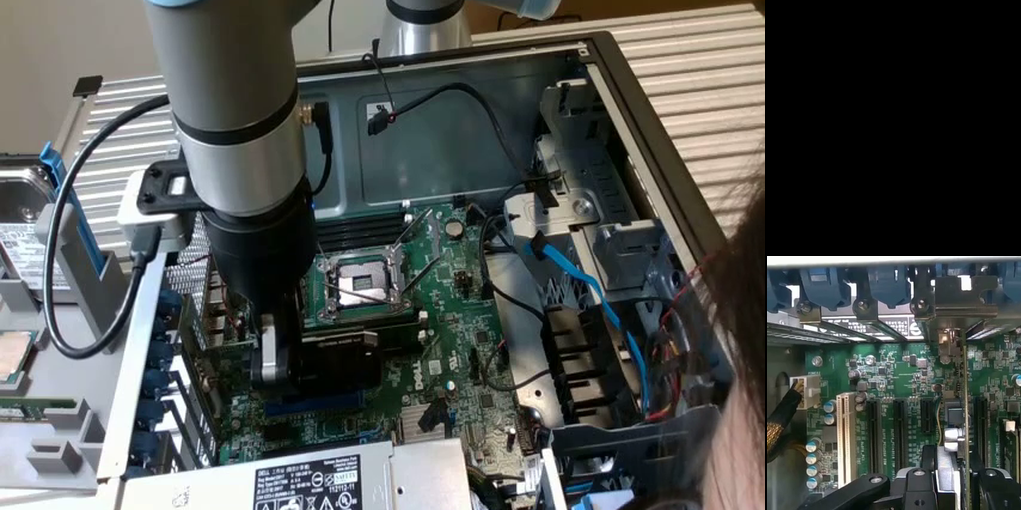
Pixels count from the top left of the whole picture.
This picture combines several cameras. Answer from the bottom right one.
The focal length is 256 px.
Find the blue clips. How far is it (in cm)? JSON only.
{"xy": [826, 287], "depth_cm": 7.7}
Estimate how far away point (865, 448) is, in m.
0.198
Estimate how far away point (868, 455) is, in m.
0.197
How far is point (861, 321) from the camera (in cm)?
9.2
